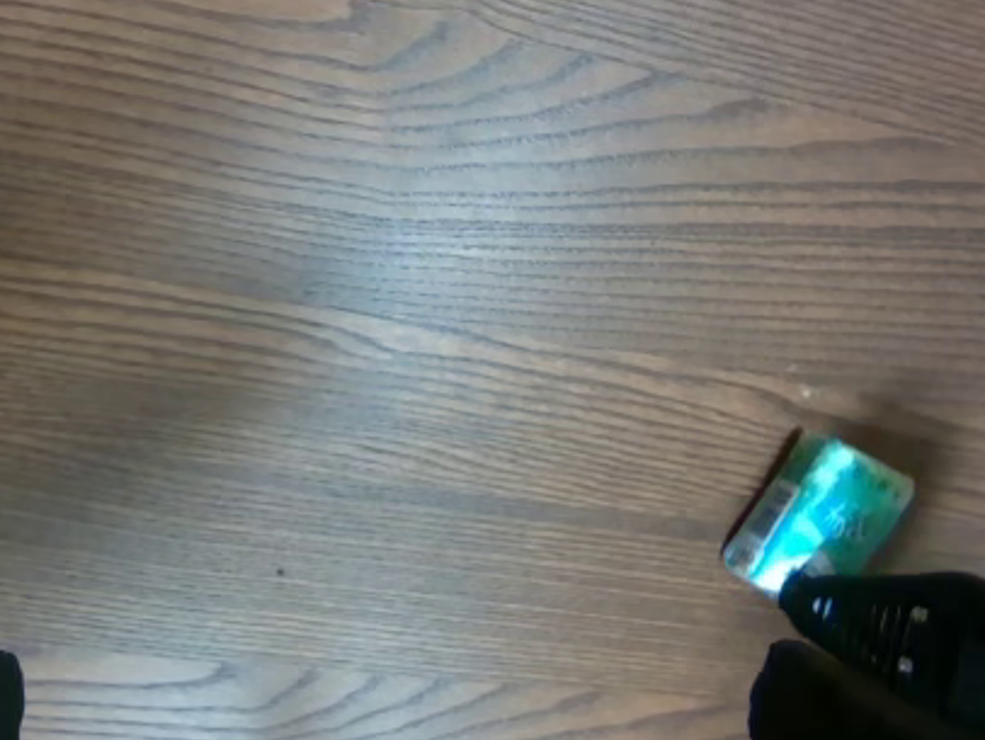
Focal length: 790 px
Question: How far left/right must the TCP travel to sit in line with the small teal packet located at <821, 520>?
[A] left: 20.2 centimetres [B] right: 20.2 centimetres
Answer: B

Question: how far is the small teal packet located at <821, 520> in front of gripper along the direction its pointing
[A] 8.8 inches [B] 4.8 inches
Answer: A

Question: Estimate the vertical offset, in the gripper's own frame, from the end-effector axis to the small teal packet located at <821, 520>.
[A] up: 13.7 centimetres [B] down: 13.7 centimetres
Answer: B

